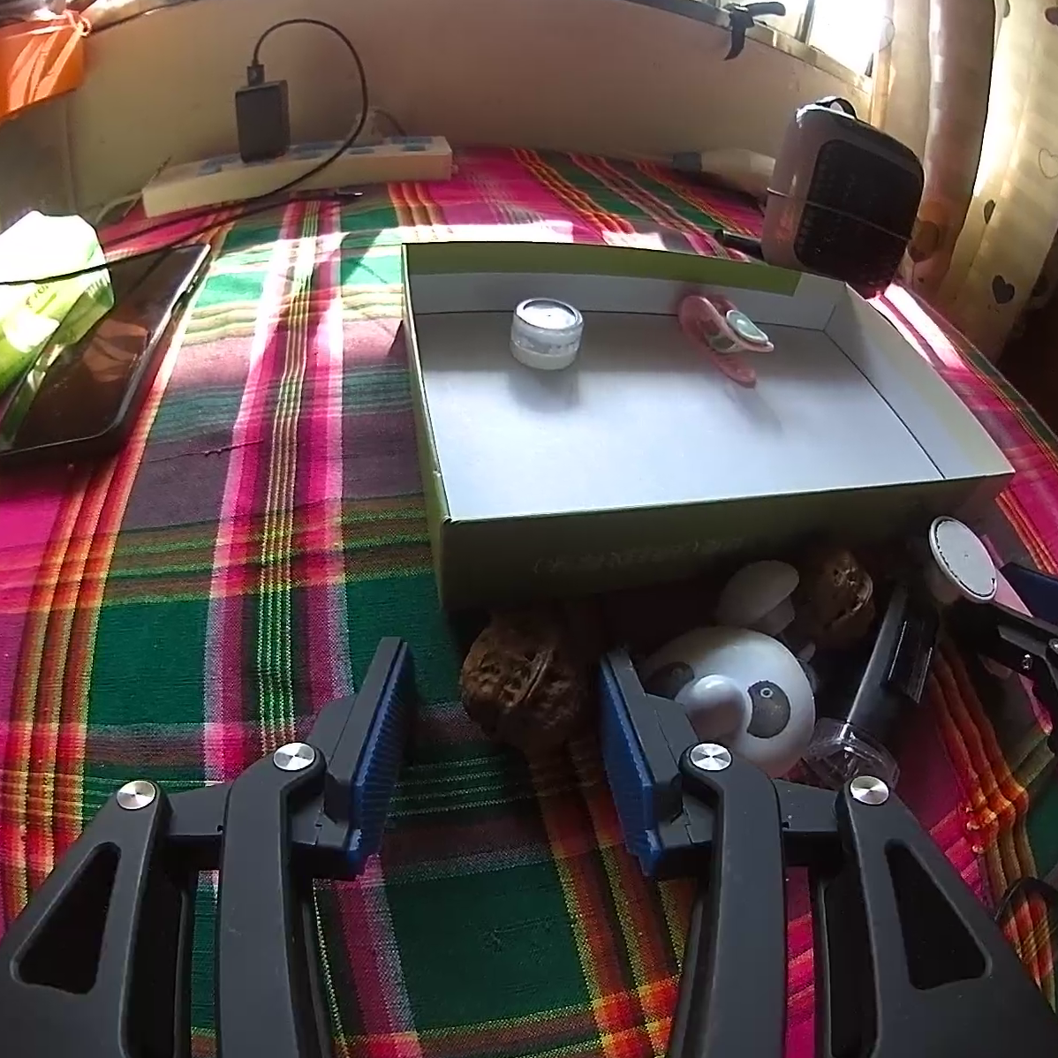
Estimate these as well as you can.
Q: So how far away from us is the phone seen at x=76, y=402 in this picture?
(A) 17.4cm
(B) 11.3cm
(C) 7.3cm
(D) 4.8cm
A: (A) 17.4cm
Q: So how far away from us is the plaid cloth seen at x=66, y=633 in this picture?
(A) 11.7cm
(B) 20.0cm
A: (A) 11.7cm
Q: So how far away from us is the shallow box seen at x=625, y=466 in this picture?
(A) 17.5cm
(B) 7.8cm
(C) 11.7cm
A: (A) 17.5cm
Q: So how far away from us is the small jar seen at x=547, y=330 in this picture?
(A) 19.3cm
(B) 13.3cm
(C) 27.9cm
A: (A) 19.3cm
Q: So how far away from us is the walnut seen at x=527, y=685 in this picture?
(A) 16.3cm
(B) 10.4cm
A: (B) 10.4cm
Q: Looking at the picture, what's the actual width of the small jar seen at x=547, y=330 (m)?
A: 0.026m
